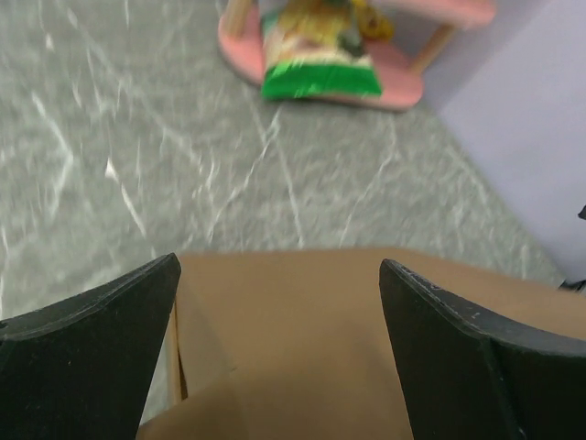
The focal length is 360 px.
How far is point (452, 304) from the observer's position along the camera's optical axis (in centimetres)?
9.4

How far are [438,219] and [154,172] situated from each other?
16.47 inches

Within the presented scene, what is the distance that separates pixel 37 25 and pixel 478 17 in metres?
0.582

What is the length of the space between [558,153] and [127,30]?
706mm

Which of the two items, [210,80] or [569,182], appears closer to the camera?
[210,80]

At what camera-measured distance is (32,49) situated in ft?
1.366

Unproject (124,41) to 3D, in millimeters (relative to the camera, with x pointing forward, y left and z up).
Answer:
(479, 225, 243)

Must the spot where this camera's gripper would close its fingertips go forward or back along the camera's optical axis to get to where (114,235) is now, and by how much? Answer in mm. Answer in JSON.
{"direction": "forward", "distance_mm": 205}

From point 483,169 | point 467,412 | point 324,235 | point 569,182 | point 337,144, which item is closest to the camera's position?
point 467,412

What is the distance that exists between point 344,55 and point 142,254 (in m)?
0.369

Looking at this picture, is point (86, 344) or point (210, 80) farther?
point (210, 80)

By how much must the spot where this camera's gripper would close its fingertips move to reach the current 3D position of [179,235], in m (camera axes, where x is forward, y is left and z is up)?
(0.231, 0.114, 0.004)

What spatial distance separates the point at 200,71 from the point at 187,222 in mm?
246

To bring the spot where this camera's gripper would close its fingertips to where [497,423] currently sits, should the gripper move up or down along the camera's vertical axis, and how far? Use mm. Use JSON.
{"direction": "down", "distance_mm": 20}

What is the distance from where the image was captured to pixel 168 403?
0.999 feet

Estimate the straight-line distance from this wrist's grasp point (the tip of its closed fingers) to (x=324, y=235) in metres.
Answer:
0.312

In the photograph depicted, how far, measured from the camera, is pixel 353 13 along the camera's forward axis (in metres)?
0.517

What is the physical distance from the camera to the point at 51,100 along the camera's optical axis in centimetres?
39.6

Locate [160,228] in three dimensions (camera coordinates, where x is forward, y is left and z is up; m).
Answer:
(0.376, 0.138, -0.007)

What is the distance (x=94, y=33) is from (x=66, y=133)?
17.2 centimetres

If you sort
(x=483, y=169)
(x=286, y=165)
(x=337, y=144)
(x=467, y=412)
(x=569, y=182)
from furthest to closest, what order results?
(x=483, y=169)
(x=569, y=182)
(x=337, y=144)
(x=286, y=165)
(x=467, y=412)

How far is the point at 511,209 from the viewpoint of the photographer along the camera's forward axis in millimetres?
661

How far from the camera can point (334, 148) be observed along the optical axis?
542 millimetres

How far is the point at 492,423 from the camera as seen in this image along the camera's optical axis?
0.223 feet

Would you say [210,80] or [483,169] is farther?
[483,169]

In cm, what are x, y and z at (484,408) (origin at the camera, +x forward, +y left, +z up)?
(6.8, -3.7, -3.6)

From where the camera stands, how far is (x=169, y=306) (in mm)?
140
